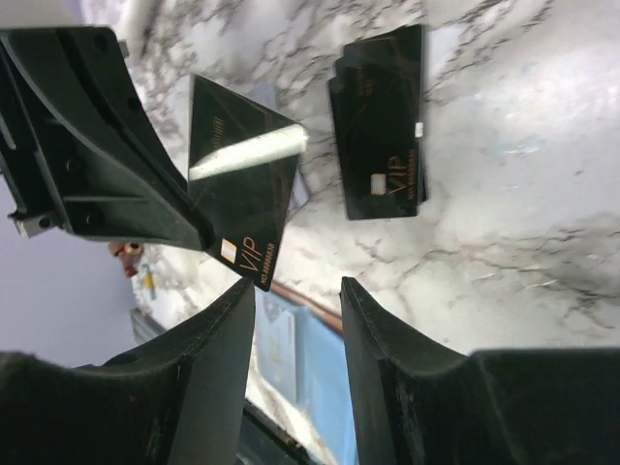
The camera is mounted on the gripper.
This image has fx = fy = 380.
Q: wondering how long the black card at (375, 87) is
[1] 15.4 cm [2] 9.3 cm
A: 2
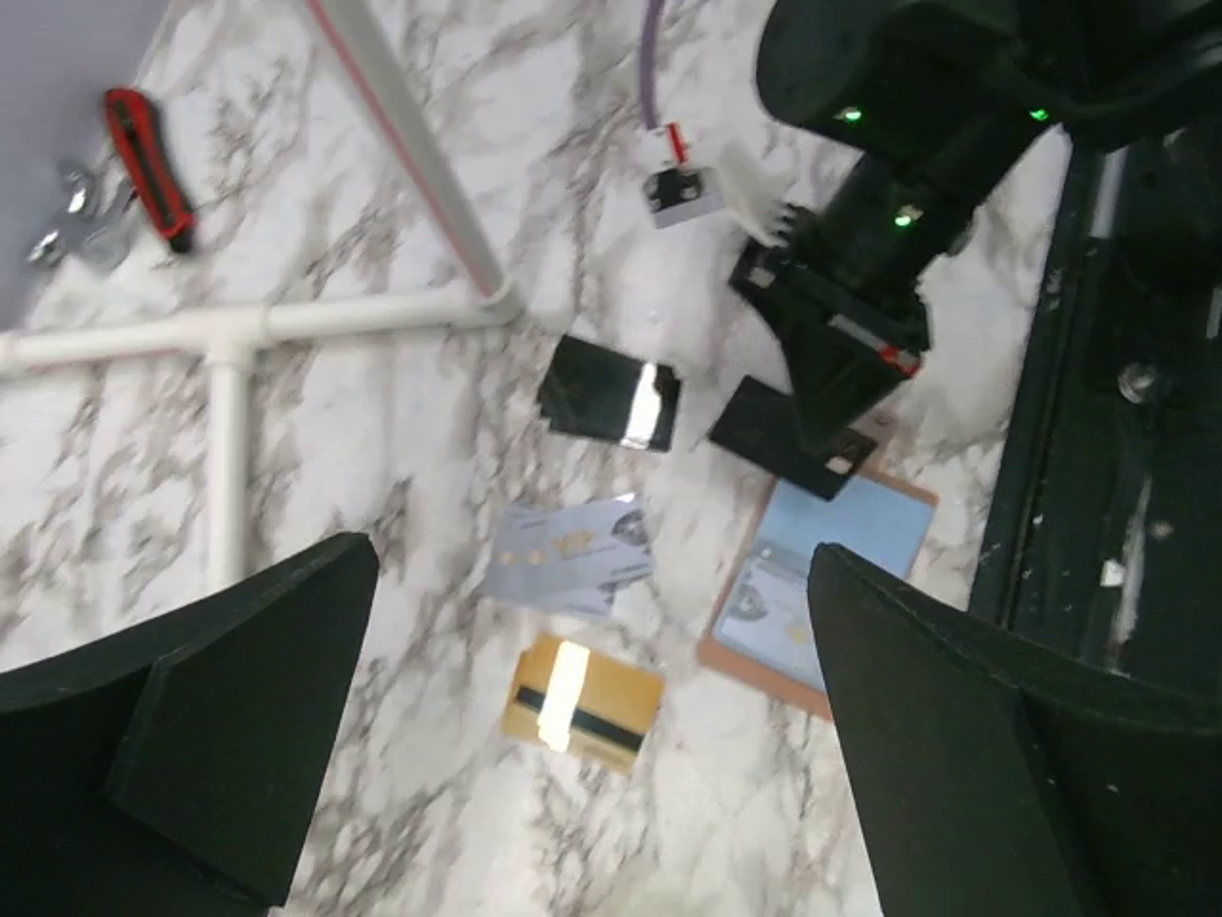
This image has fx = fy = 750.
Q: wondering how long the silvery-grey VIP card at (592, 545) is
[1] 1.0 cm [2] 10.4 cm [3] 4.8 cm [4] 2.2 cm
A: 2
